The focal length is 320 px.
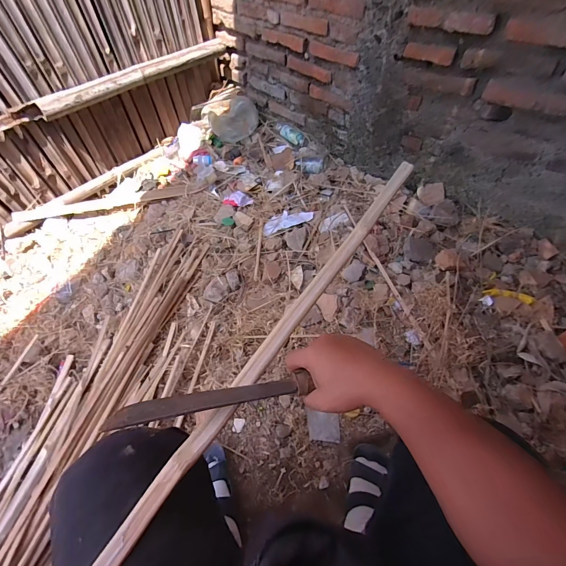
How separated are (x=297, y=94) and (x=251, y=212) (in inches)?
21.33

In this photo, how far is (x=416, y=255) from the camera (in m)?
0.969

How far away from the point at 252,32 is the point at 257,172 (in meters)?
0.539

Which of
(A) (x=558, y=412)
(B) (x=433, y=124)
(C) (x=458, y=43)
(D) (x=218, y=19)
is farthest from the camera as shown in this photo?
(D) (x=218, y=19)

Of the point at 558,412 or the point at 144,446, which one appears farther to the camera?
the point at 558,412

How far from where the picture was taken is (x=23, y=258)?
1.078 m

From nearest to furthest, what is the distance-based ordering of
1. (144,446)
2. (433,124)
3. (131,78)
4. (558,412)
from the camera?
(144,446) → (558,412) → (433,124) → (131,78)

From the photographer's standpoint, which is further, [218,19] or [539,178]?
[218,19]

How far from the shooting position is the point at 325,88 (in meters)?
1.181

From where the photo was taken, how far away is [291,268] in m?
1.013

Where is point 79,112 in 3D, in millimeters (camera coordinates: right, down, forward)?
(-722, -604, 1140)

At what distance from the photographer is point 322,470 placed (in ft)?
2.422

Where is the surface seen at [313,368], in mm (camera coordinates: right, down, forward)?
(37, 105, 391)

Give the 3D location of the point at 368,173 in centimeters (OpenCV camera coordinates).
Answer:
(33.2, -42.6, 125.1)

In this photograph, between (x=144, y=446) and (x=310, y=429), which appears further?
(x=310, y=429)

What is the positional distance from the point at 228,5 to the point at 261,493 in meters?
1.675

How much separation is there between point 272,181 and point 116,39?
71.3 centimetres

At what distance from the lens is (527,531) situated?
256 mm

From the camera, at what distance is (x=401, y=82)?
39.53 inches

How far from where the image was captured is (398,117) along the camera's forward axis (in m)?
1.072

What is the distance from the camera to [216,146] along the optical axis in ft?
4.565

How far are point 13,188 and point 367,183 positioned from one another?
4.097 feet

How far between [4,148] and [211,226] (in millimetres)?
686
